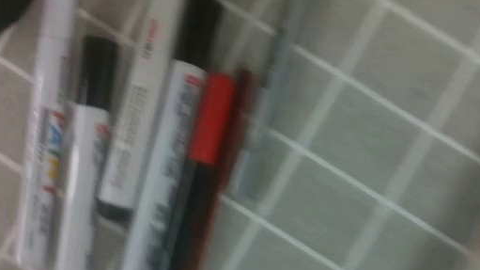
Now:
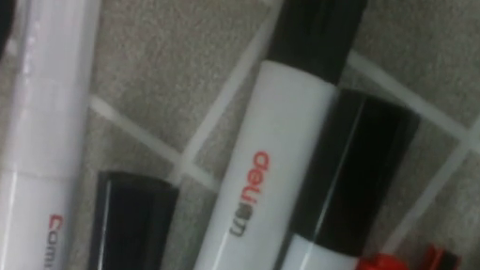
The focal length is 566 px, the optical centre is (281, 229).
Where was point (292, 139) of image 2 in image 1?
[169, 14]
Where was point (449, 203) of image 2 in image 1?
[245, 48]
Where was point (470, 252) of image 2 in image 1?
[257, 71]
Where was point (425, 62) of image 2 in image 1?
out of view
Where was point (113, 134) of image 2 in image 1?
[89, 22]
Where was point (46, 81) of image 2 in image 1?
out of view
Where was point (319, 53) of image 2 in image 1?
out of view
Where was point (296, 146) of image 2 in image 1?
[170, 17]
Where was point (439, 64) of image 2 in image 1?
out of view
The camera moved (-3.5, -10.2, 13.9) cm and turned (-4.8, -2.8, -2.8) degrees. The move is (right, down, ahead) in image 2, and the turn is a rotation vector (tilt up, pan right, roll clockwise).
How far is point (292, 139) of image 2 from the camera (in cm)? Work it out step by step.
Same point in image 1: (169, 14)
Lens distortion: small
Corrected for the turn = (169, 14) rotated by (4.8, 2.8, 2.8) degrees = (206, -45)
Shift in y = -45 - 139 = -184 px
Pixels from centre = -45 - 229 = -274 px
Depth = (focal length · move down - pixels from centre · move ahead) / shift = (566 · (-10.2) - (-274) · 13.9) / (-184) = (-5773.2 - (-3808.6)) / (-184) = -1964.6 / (-184) = 10.7 cm
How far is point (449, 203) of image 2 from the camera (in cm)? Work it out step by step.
Same point in image 1: (245, 48)
Lens distortion: small
Corrected for the turn = (245, 48) rotated by (4.8, 2.8, 2.8) degrees = (282, -6)
Shift in y = -6 - 203 = -209 px
Pixels from centre = -6 - 229 = -235 px
Depth = (focal length · move down - pixels from centre · move ahead) / shift = (566 · (-10.2) - (-235) · 13.9) / (-209) = (-5773.2 - (-3266.5)) / (-209) = -2506.7 / (-209) = 12.0 cm
